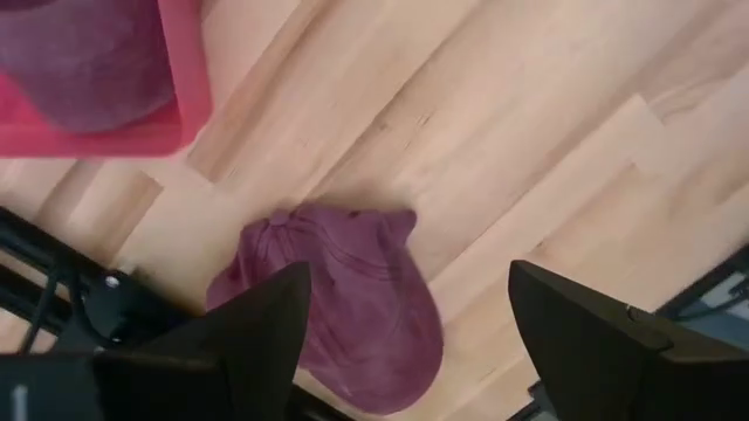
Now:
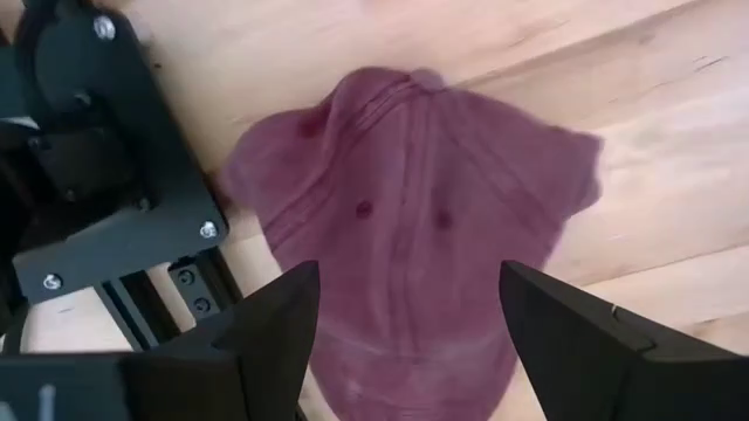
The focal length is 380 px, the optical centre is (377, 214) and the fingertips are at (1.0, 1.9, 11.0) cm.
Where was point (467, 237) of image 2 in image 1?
[346, 289]
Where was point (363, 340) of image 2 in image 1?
[324, 367]
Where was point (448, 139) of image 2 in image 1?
[305, 243]
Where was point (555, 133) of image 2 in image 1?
[351, 217]
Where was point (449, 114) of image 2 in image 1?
[298, 231]
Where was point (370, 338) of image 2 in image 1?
[328, 365]
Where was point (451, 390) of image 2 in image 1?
[392, 366]
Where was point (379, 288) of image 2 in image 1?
[316, 339]
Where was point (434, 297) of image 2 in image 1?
[347, 328]
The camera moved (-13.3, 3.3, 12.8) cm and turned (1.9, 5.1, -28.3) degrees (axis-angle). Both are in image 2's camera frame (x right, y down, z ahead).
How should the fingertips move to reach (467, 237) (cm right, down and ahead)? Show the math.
Same point in image 1: (346, 289)
Lens distortion: small
Corrected for the turn = (346, 289) rotated by (-1.9, -5.1, 28.3) degrees = (277, 270)
Shift in x = 277 − 467 = -190 px
Pixels from centre = 277 − 377 = -100 px
Depth = (focal length × move right − pixels from centre × move ahead) / shift = (380 × (-13.3) − (-100) × 12.8) / (-190) = (-5054 − (-1280)) / (-190) = -3774 / (-190) = 19.9 cm
Right of the camera = (x − centre x) × depth / focal length = (467 − 377) × 19.9 / 380 = 4.7 cm
Down from the camera = (y − centre y) × depth / focal length = (237 − 214) × 19.9 / 380 = 1.2 cm
Offset = (right, down, depth) − fingertips = (4.7, 1.2, 19.9) − (1.0, 1.9, 11.0) = (3.7, -0.7, 8.9) cm
Between the fingers? no
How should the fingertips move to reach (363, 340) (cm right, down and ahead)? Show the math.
Same point in image 1: (324, 367)
Lens distortion: small
Corrected for the turn = (324, 367) rotated by (-1.9, -5.1, 28.3) degrees = (217, 332)
Shift in x = 217 − 363 = -146 px
Pixels from centre = 217 − 377 = -160 px
Depth = (focal length × move right − pixels from centre × move ahead) / shift = (380 × (-13.3) − (-160) × 12.8) / (-146) = (-5054 − (-2048)) / (-146) = -3006 / (-146) = 20.6 cm
Right of the camera = (x − centre x) × depth / focal length = (363 − 377) × 20.6 / 380 = -0.8 cm
Down from the camera = (y − centre y) × depth / focal length = (340 − 214) × 20.6 / 380 = 6.8 cm
Offset = (right, down, depth) − fingertips = (-0.8, 6.8, 20.6) − (1.0, 1.9, 11.0) = (-1.8, 4.9, 9.6) cm
Between the fingers? no
